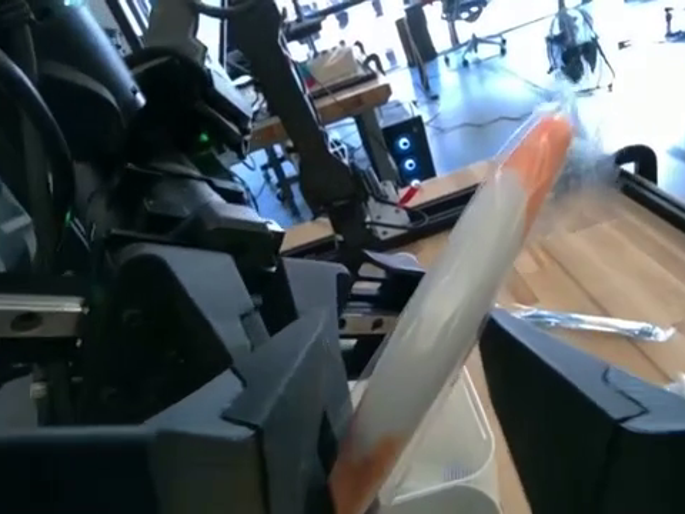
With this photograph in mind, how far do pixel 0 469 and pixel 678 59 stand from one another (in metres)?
4.117

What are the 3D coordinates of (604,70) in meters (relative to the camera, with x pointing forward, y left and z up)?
(3.172, -1.870, 1.330)

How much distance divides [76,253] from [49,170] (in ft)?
0.102

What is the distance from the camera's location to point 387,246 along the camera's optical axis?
68.3 cm

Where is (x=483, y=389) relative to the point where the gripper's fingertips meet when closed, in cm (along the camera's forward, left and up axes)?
(32.2, -11.5, -10.7)

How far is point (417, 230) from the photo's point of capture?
0.676 meters

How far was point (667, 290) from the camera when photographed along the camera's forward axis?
44.2 centimetres

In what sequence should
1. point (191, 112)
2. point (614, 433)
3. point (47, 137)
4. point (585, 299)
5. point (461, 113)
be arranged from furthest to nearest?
point (461, 113), point (585, 299), point (191, 112), point (47, 137), point (614, 433)

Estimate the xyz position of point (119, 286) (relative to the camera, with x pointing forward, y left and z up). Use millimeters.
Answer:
(117, 54, -7)

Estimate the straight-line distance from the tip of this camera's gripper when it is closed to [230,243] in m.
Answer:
0.075

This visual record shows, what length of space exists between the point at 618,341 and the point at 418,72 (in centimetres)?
388.6

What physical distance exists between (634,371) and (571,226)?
0.800ft

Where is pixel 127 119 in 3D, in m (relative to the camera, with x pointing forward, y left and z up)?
(0.190, 0.086, 0.055)

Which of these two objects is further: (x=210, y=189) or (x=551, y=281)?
(x=551, y=281)

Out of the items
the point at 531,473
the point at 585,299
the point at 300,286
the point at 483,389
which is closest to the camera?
the point at 531,473

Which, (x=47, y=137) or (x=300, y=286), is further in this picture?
(x=47, y=137)

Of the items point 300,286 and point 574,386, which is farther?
point 300,286

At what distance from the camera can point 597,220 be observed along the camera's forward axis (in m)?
0.573

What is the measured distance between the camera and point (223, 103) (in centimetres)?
23.9

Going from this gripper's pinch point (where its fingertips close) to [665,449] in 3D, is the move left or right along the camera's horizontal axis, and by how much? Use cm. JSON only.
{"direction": "right", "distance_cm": 2.0}

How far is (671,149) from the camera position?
86.01 inches

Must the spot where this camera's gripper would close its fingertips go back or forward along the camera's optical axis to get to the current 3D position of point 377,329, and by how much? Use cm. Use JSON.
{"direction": "forward", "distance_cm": 10.4}

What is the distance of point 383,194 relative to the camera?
0.689 metres

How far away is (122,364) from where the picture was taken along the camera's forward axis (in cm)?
12.5

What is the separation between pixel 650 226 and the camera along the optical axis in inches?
20.74

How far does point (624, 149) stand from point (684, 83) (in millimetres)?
2900

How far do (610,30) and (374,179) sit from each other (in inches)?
146.48
